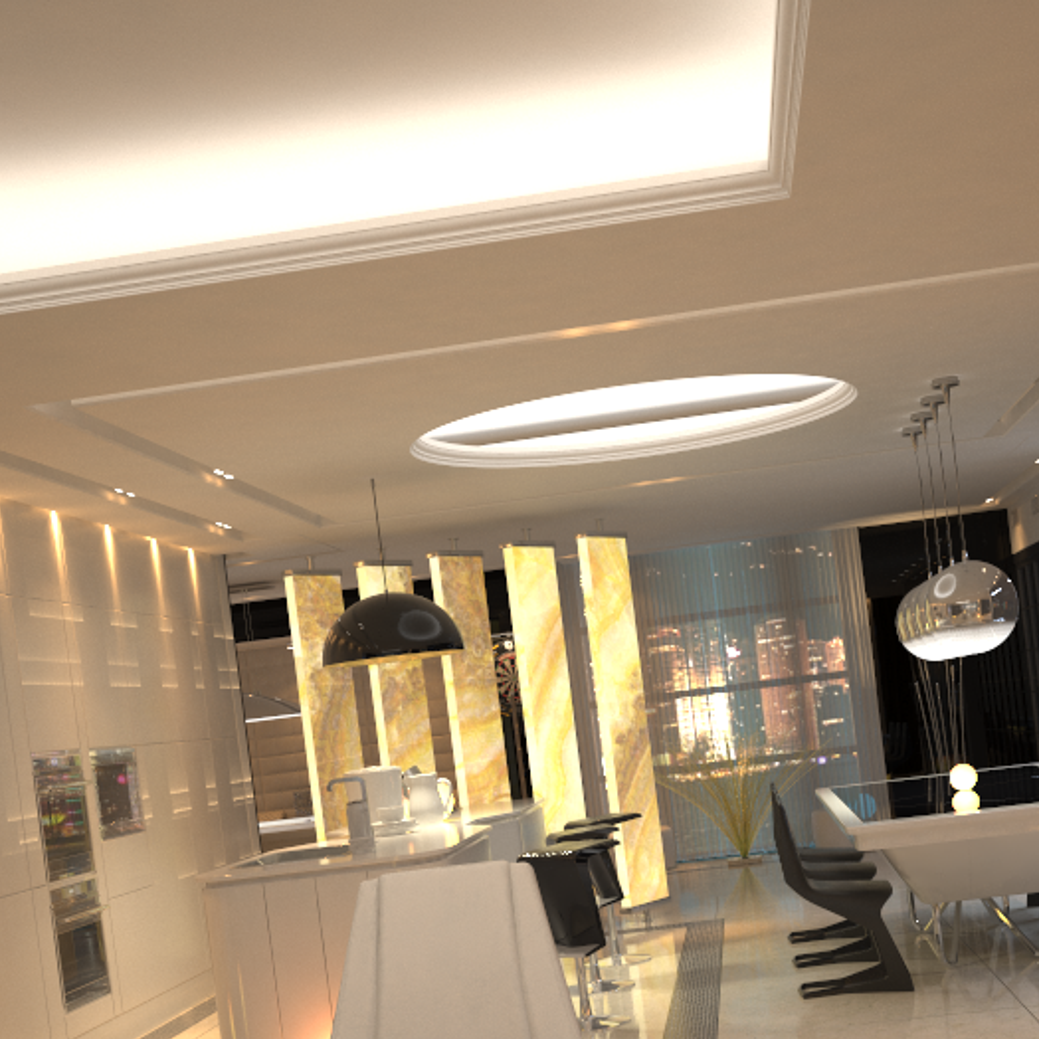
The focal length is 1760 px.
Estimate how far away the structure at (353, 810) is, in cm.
751.6
